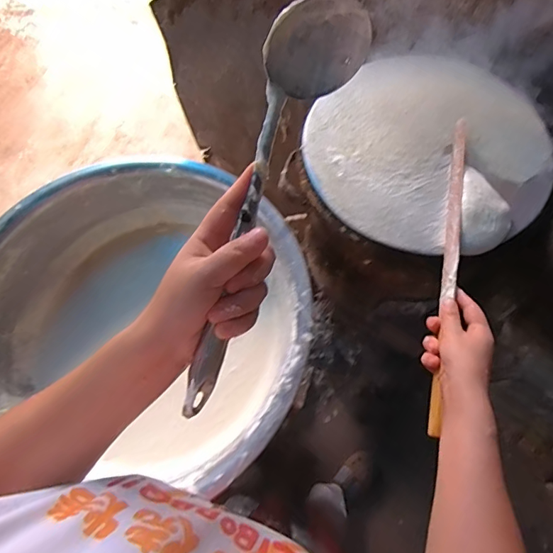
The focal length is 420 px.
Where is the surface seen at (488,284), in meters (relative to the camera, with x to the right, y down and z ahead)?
(0.436, 0.013, 0.841)

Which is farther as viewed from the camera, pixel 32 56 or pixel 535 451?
pixel 32 56

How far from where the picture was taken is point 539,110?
575mm

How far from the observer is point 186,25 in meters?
0.774

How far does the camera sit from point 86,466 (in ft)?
1.201

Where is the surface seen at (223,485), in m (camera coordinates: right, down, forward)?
(-0.065, 0.267, 0.604)

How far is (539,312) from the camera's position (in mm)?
657

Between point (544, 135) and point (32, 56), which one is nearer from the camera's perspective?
point (544, 135)

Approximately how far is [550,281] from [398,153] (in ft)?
0.949

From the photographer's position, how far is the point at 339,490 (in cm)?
117.9

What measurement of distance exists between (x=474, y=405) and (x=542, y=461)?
106.0 cm

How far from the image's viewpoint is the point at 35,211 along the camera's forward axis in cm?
77.2

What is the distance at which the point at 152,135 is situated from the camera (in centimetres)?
195.4

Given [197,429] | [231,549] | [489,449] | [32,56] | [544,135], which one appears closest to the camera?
[231,549]

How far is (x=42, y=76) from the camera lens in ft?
6.989

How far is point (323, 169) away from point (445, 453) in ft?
1.283

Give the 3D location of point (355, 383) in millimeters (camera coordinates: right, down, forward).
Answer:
(251, 321, 1348)

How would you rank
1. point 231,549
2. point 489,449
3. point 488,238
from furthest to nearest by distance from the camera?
point 488,238 > point 489,449 > point 231,549

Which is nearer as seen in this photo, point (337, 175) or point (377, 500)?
point (337, 175)

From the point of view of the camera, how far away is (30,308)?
82.4 cm

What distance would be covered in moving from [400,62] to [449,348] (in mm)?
454

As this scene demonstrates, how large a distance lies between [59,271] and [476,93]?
82.1cm

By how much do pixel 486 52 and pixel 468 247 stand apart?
298mm
